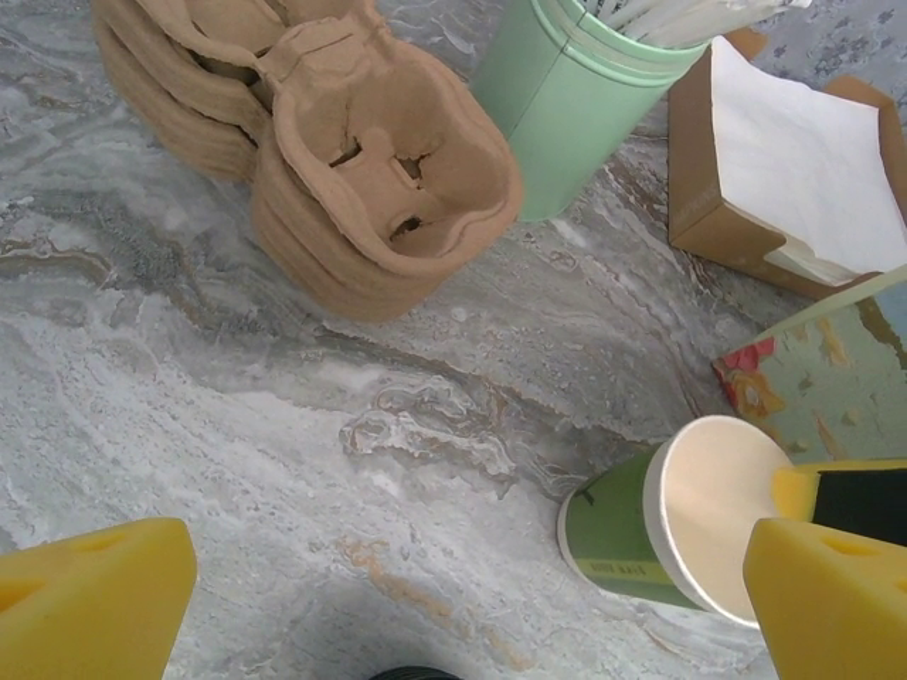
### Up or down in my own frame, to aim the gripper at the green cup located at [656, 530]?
down

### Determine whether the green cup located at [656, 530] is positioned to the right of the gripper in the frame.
yep

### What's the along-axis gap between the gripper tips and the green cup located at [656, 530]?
10.6 cm

